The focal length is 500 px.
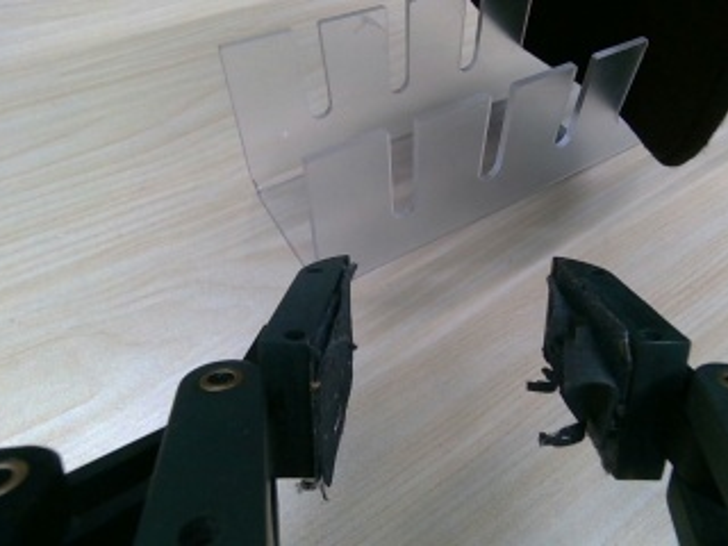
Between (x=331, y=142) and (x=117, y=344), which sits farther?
(x=331, y=142)

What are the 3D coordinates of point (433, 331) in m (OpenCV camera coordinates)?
(0.027, 0.022, 0.187)

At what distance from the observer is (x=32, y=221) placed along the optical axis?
22.1 centimetres

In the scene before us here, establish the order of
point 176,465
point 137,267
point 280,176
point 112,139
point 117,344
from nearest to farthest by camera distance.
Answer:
1. point 176,465
2. point 117,344
3. point 137,267
4. point 280,176
5. point 112,139

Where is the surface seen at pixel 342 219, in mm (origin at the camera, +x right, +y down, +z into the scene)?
(-7, -18, 167)

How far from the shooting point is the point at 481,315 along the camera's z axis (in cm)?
19.1

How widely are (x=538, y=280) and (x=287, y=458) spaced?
0.150m

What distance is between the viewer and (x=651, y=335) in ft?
0.234

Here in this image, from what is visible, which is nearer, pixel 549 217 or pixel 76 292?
pixel 76 292

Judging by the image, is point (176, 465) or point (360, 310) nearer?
point (176, 465)

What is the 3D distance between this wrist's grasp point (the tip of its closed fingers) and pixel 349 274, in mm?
24

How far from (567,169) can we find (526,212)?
0.100 feet

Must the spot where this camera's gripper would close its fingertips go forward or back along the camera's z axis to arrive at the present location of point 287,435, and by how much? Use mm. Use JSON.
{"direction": "back", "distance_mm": 34}

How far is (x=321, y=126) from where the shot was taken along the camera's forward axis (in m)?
0.216

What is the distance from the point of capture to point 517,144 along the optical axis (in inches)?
7.41

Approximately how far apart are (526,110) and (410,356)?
0.099 meters

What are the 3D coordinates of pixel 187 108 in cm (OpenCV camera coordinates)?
(-9.1, -8.6, 26.7)

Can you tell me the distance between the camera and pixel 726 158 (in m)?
0.244

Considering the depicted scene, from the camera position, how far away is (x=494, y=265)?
0.673 feet

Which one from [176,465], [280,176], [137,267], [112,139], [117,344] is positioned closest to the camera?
[176,465]

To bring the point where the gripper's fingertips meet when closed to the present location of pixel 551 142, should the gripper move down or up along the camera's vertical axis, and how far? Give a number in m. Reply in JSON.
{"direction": "up", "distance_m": 0.063}

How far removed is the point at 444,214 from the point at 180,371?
0.378ft

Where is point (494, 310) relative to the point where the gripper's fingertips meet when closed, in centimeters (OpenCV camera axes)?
(3.2, 0.7, 8.0)

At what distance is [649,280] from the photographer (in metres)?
0.199

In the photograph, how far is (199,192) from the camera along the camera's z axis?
0.758 ft

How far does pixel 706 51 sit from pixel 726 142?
13.3cm

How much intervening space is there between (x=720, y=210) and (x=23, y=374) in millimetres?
298
